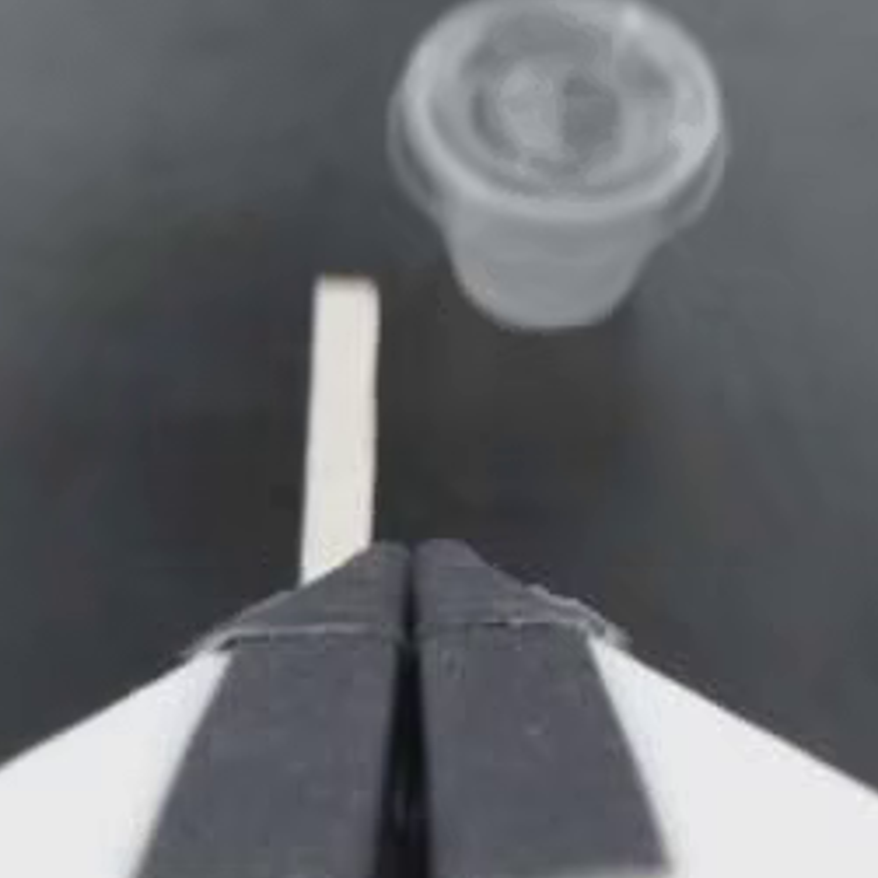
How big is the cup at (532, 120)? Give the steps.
True size ≈ 4.3 cm
Opposite edges: (437, 24), (659, 247)
Size in the image = sqrt((659 - 437)^2 + (247 - 24)^2) = 315 px
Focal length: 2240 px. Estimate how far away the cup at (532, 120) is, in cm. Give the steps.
Depth = focal length * true size / size in the image = 2240 * 4.3 / 315 = 30.6 cm
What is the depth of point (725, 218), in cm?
33.9
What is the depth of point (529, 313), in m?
0.322
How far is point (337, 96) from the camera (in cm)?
35.0
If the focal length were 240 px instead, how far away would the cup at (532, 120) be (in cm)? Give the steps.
Depth = focal length * true size / size in the image = 240 * 4.3 / 315 = 3.3 cm
